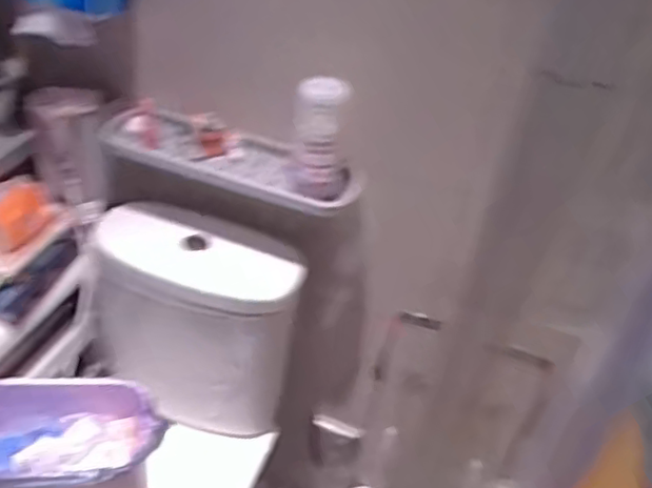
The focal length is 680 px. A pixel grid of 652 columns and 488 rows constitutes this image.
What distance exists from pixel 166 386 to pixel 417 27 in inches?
32.10

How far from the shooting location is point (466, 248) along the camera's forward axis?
1.183 m

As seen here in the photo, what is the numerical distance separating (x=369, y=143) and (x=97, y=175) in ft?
1.691

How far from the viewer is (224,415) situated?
4.535 feet

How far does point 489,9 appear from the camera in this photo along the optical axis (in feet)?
3.925

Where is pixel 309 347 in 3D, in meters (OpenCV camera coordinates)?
(-0.040, 0.245, 1.611)

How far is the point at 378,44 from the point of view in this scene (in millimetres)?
1160

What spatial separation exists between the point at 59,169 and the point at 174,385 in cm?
46.7

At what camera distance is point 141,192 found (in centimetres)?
117.3

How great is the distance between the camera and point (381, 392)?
131.8cm

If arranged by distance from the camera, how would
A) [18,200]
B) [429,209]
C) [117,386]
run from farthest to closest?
[429,209]
[18,200]
[117,386]

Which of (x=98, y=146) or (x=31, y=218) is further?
(x=31, y=218)

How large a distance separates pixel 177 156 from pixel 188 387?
1.611ft

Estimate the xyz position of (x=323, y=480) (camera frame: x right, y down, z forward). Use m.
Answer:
(-0.005, 0.555, 1.604)

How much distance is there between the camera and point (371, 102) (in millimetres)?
1282

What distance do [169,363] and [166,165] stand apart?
42.1cm

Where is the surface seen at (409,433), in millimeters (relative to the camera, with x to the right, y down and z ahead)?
(164, 375, 1356)

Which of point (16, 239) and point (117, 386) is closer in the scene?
point (117, 386)

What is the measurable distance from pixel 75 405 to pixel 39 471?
0.413 feet

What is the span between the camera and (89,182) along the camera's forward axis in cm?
117.5

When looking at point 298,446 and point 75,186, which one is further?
point 298,446

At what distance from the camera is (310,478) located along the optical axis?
5.413 feet

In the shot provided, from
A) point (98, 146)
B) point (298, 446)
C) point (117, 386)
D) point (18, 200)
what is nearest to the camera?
point (117, 386)
